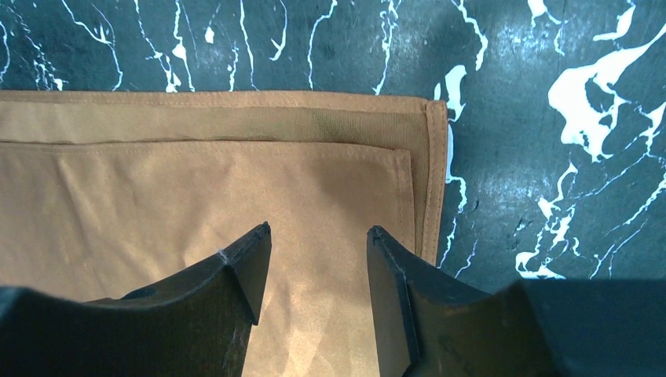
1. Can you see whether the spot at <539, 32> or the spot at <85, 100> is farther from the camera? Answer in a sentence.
The spot at <85, 100> is further.
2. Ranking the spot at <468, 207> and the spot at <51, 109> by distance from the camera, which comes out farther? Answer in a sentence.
It would be the spot at <51, 109>.
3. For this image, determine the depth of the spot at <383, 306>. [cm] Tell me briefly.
10.0 centimeters from the camera.
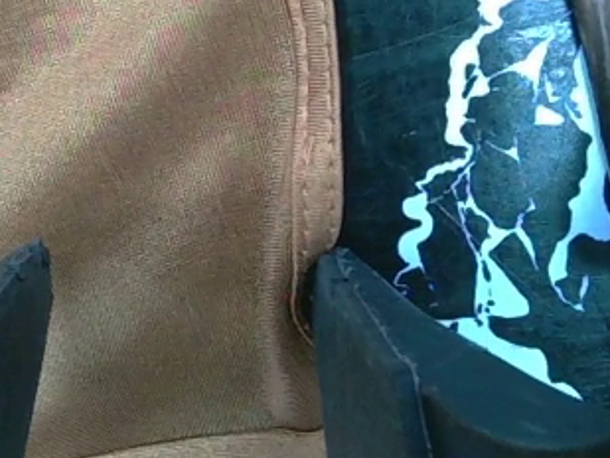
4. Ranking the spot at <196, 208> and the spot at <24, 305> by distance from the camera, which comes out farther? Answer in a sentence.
It would be the spot at <196, 208>.
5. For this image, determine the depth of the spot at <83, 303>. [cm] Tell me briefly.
16.3 centimeters from the camera.
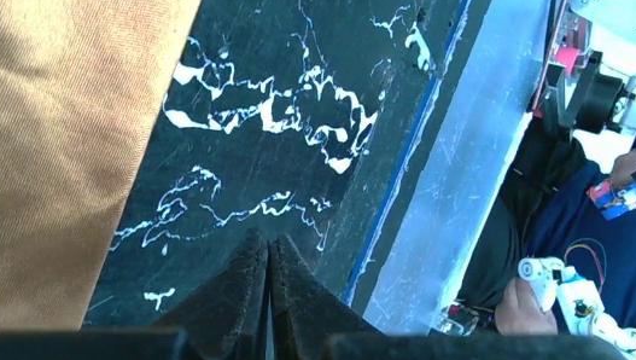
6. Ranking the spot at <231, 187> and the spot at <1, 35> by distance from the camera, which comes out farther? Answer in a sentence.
It would be the spot at <231, 187>.
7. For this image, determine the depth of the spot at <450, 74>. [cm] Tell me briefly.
39.1 centimeters from the camera.
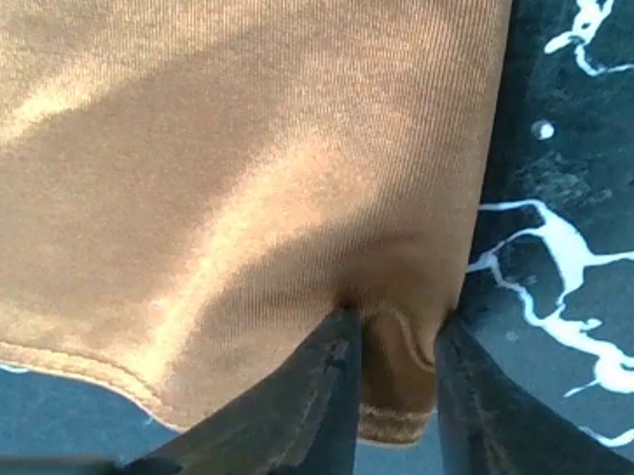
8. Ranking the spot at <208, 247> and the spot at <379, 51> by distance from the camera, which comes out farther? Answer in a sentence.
It would be the spot at <208, 247>.
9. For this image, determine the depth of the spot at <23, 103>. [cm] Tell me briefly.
14.0 centimeters from the camera.
